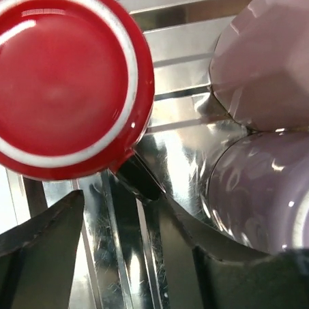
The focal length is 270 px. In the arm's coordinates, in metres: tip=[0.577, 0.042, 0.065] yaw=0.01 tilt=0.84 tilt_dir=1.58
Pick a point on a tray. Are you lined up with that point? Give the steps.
Tray: at (116, 232)
Spot straight below the gripper: (122, 187)
Gap right in the picture ≈ -0.004 m
Gap up in the picture ≈ -0.033 m
Picture right, in the arm's axes = (cos(yaw), sin(yaw)) = (cos(0.01), sin(0.01)) = (1.000, 0.010)
Picture up, in the arm's axes = (-sin(yaw), cos(yaw)) = (-0.010, 1.000)
Move = gap right × picture right + gap up × picture up = -0.004 × (1.000, 0.010) + (-0.033) × (-0.010, 1.000) = (-0.004, -0.033) m
Goal = tip + move = (0.577, 0.042) + (-0.004, -0.033) = (0.573, 0.009) m
Length of the move = √((-0.004)² + (-0.033)²) = 0.033 m
Lined up (within 0.02 m)? 0.033 ≥ 0.02, so no
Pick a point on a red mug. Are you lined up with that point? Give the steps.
Red mug: at (51, 84)
Spot straight below the gripper: (122, 187)
Gap right in the picture ≈ -0.026 m
Gap up in the picture ≈ 0.053 m
Picture right, in the arm's axes = (cos(yaw), sin(yaw)) = (cos(0.01), sin(0.01)) = (1.000, 0.010)
Picture up, in the arm's axes = (-sin(yaw), cos(yaw)) = (-0.010, 1.000)
Move = gap right × picture right + gap up × picture up = -0.026 × (1.000, 0.010) + 0.053 × (-0.010, 1.000) = (-0.027, 0.053) m
Goal = tip + move = (0.577, 0.042) + (-0.027, 0.053) = (0.550, 0.095) m
Length of the move = √((-0.027)² + 0.053²) = 0.059 m
Lined up (within 0.02 m)? 0.059 ≥ 0.02, so no
